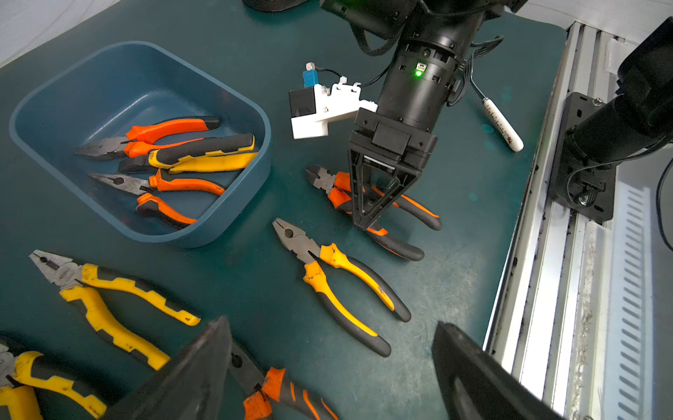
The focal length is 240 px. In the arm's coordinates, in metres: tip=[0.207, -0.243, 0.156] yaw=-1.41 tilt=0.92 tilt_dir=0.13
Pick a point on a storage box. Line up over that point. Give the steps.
Storage box: pixel (109, 72)
Spot straight below the gripper: (325, 330)
Gap right in the picture ≈ -0.267 m
Gap up in the picture ≈ 0.263 m
Picture right, in the arm's axes = (cos(yaw), sin(yaw)) = (cos(-1.41), sin(-1.41)) = (0.160, -0.987)
Picture up, in the arm's axes = (-sin(yaw), cos(yaw)) = (0.987, 0.160)
Move = gap right × picture right + gap up × picture up = -0.267 × (0.160, -0.987) + 0.263 × (0.987, 0.160) = (0.217, 0.306) m
Goal = tip + move = (0.207, -0.243) + (0.217, 0.306) = (0.424, 0.063) m
Length of the move = √(0.217² + 0.306²) = 0.375 m
Already lined up (within 0.02 m)? 0.375 ≥ 0.02, so no
